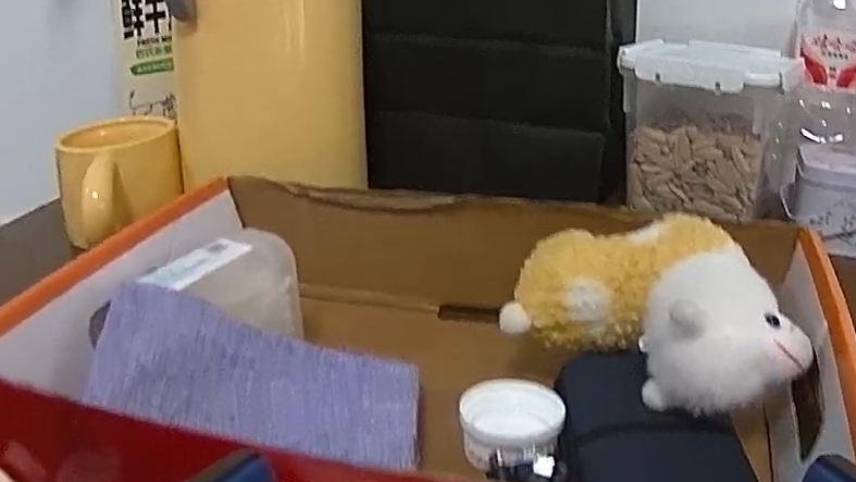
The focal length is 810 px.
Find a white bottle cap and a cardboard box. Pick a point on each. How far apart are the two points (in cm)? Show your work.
White bottle cap: at (512, 418), depth ≈ 30.8 cm
Cardboard box: at (404, 275), depth ≈ 44.7 cm
Offset in the image plane ≈ 8.4 cm
Depth offset = 44.7 - 30.8 = 13.9 cm
Distance = √(offset in the image plane² + depth offset²) = √(8.4² + 13.9²) = 16.2 cm
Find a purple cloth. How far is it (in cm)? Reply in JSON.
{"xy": [173, 359], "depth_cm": 29.8}
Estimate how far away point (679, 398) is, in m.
0.294
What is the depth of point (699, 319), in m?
0.284
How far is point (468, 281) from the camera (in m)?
0.440
